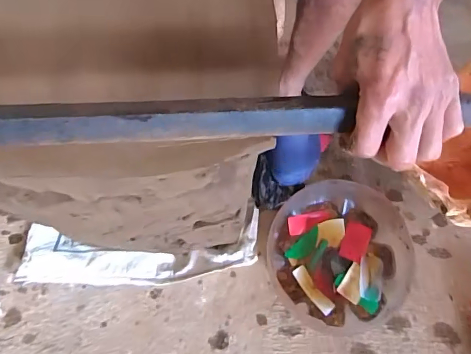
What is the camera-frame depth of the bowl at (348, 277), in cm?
72.2
